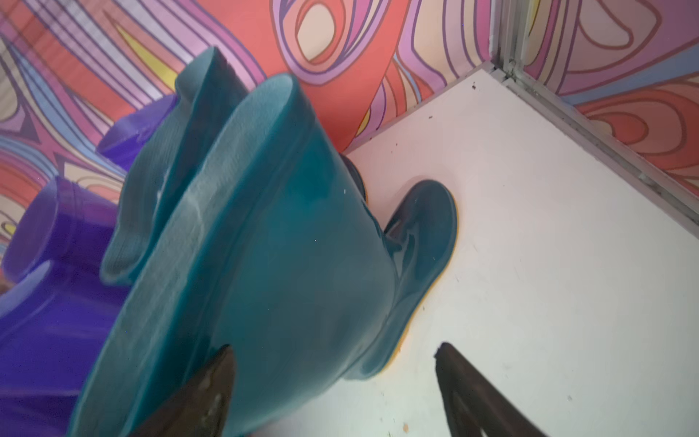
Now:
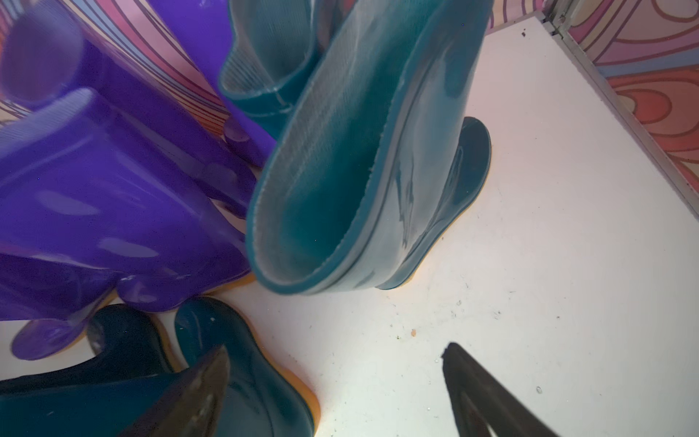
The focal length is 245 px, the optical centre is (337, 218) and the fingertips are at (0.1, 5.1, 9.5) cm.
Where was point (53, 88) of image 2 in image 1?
[29, 264]
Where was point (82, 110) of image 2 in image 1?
[42, 279]
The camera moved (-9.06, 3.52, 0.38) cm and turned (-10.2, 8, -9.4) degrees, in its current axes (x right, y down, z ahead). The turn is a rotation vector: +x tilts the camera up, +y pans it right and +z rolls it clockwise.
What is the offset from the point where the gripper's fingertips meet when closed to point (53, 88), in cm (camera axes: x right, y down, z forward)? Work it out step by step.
Same point in image 1: (29, 264)
Lens distortion: small
With the camera's turn undone = (29, 264) rotated by (10.2, -8, 9.4) degrees = (-80, 160)
Parallax in x = -80 - 53 = -133 px
Pixels from centre = -80 - 337 = -417 px
Depth = (focal length * move right - pixels from centre * move ahead) / parallax = (245 * (-9.06) - (-417) * 0.38) / (-133) = (-2219.7 - (-158.46)) / (-133) = -2061.24 / (-133) = 15.5 cm
Right of the camera ≈ -18.0 cm
Down from the camera ≈ -7.7 cm
Offset = (right, down, depth) - fingertips = (-18.0, -7.7, 15.5) - (0.1, 5.1, 9.5) = (-18.1, -12.8, 6.0) cm
Would closing now pinch that exact spot? no
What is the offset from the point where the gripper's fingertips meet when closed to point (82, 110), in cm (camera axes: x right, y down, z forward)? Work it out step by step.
Same point in image 1: (42, 279)
Lens distortion: small
With the camera's turn undone = (42, 279) rotated by (10.2, -8, 9.4) degrees = (-58, 181)
Parallax in x = -58 - 82 = -140 px
Pixels from centre = -58 - 337 = -395 px
Depth = (focal length * move right - pixels from centre * move ahead) / parallax = (245 * (-9.06) - (-395) * 0.38) / (-140) = (-2219.7 - (-150.1)) / (-140) = -2069.6 / (-140) = 14.8 cm
Right of the camera ≈ -15.5 cm
Down from the camera ≈ -6.1 cm
Offset = (right, down, depth) - fingertips = (-15.5, -6.1, 14.8) - (0.1, 5.1, 9.5) = (-15.6, -11.2, 5.3) cm
Would closing now pinch that exact spot? no
